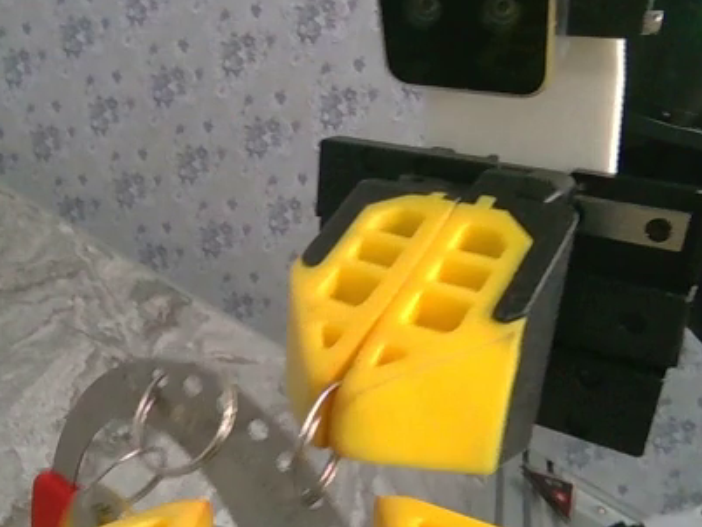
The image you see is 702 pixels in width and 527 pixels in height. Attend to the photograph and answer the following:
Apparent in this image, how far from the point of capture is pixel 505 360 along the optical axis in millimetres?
130

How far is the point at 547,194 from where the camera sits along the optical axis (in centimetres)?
16.3

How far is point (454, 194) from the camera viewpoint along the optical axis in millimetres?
168

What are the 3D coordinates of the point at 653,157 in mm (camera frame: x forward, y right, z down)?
(250, 105, -37)

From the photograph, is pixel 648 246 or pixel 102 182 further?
pixel 102 182

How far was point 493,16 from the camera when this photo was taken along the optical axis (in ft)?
0.53

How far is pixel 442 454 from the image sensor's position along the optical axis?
0.13m

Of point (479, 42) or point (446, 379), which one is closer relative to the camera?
point (446, 379)

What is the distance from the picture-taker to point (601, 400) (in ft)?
0.60

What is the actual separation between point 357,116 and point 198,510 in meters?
0.63

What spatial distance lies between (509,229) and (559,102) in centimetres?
4.5

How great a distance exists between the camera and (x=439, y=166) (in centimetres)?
18.4

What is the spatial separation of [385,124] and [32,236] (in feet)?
1.21

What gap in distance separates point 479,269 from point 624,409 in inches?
2.58

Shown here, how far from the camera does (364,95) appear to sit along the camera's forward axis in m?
0.68

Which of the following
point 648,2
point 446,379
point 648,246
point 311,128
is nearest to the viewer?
point 446,379

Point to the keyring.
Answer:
(332,472)

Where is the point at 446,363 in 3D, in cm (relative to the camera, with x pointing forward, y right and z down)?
(12.6, 1.7, 1.8)
